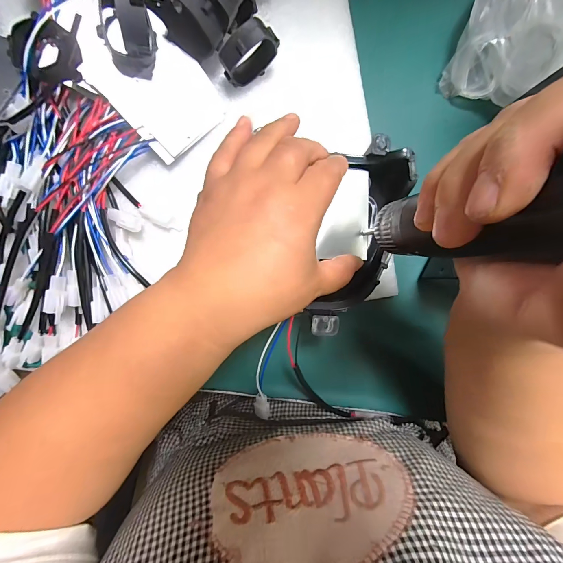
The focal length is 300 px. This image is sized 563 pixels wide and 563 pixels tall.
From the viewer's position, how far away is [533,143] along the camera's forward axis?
0.266 ft

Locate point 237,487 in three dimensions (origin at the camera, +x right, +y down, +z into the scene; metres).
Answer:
(-0.028, 0.132, 0.194)

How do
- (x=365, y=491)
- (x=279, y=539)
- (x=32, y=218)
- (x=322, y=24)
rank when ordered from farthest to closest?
(x=322, y=24), (x=32, y=218), (x=365, y=491), (x=279, y=539)

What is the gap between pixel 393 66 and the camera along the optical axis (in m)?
0.277

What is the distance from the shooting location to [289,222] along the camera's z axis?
0.540 ft

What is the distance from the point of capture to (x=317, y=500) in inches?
7.37

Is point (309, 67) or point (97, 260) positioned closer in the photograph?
point (97, 260)

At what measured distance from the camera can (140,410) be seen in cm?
16.7

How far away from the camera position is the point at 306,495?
0.622ft

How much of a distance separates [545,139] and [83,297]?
11.41 inches

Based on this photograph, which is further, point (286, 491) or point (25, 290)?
point (25, 290)

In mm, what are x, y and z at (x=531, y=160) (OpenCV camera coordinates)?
(68, -33, 82)

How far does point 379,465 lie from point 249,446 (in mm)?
93

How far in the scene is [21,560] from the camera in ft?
0.526

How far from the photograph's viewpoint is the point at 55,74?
23.4 cm

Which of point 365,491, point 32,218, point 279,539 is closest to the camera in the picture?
point 279,539

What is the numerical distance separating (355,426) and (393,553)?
3.80 inches

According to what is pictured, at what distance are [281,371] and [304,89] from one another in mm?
266

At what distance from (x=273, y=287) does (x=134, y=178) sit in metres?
0.183

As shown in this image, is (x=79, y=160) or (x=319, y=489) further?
(x=79, y=160)

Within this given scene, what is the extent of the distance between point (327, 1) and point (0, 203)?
33.3 cm

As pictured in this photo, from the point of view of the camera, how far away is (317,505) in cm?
18.4

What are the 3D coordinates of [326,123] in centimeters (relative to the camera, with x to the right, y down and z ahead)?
(4.3, -15.0, 28.7)
